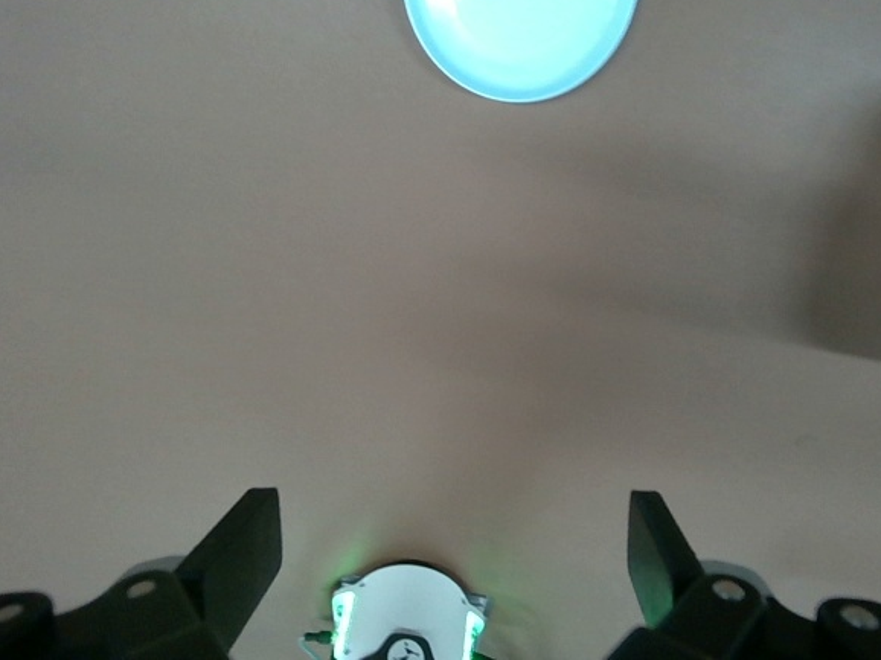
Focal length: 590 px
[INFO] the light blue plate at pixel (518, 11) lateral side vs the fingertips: right
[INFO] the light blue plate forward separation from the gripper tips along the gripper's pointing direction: 34.0 cm
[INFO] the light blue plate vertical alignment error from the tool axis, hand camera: up 26.9 cm
